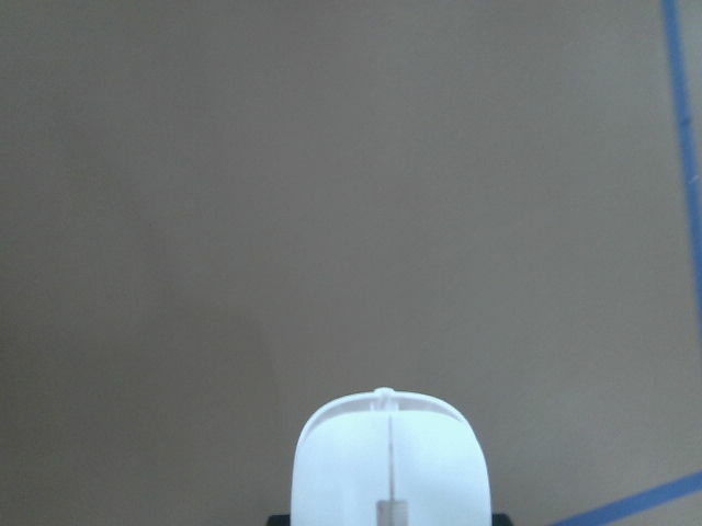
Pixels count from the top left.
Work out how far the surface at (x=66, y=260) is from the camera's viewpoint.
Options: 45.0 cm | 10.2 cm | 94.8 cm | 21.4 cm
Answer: 21.4 cm
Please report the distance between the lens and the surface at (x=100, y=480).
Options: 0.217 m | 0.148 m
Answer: 0.217 m
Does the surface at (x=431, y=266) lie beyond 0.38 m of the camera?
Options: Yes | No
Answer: No
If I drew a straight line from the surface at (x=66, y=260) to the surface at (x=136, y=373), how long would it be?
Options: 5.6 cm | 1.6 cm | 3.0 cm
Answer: 5.6 cm
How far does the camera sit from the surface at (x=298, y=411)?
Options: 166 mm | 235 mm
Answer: 235 mm
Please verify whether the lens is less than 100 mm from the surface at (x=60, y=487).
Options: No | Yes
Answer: No
